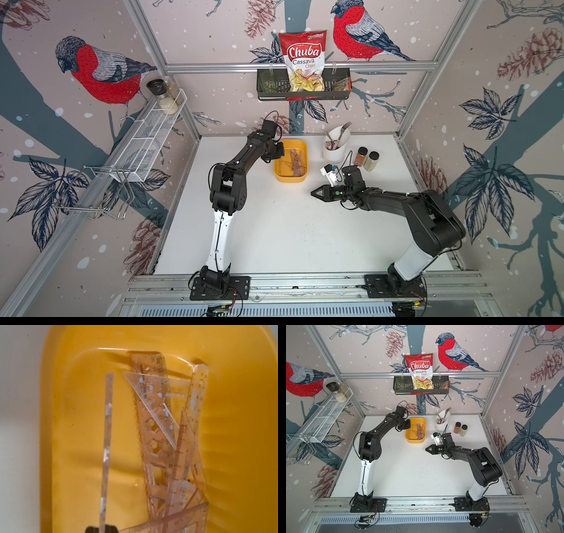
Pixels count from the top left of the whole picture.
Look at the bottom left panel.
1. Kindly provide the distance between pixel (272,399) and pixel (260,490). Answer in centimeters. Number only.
6.4
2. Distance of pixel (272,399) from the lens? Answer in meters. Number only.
0.164
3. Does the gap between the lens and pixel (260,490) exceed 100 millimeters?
Yes
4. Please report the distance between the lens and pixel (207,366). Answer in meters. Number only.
0.194
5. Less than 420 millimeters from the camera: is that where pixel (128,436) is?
Yes
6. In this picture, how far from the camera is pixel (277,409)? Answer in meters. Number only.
0.162
